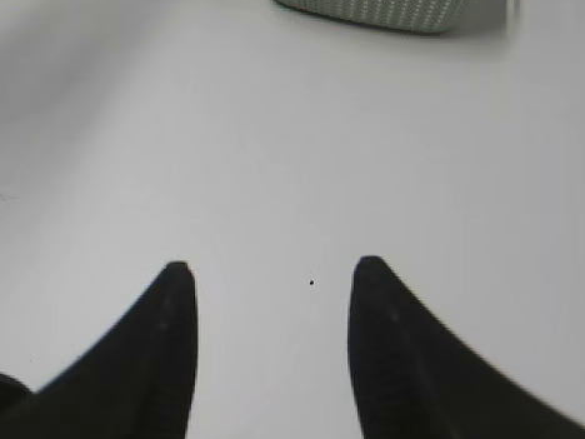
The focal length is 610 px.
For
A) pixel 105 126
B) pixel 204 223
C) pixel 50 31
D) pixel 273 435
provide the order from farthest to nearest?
pixel 50 31
pixel 105 126
pixel 204 223
pixel 273 435

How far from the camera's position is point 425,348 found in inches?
3.46

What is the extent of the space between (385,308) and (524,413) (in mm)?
29

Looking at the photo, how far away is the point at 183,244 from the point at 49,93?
0.559 ft

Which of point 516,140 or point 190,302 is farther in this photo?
point 516,140

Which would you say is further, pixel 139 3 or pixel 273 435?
pixel 139 3

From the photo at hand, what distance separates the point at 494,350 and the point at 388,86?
21.3 centimetres

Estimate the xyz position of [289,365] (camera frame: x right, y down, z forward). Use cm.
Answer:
(-0.2, 8.0, 34.2)

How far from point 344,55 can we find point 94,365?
436 mm

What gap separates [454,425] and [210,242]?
0.32m

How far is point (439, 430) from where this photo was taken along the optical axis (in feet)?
0.23

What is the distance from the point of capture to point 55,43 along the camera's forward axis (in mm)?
480

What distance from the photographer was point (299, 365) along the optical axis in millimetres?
342

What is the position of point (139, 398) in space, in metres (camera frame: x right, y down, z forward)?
(-0.018, 0.021, 0.075)

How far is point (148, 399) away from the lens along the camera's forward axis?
78mm

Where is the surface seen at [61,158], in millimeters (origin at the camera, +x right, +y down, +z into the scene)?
(-157, -42, 415)

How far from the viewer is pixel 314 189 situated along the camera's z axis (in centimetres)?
40.9

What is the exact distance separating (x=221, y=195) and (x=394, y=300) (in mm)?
310

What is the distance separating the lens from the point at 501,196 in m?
0.41

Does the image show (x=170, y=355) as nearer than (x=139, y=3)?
Yes

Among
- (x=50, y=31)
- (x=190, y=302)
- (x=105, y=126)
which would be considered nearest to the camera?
(x=190, y=302)

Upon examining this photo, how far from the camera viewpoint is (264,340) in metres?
0.35

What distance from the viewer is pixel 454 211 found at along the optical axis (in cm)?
40.4
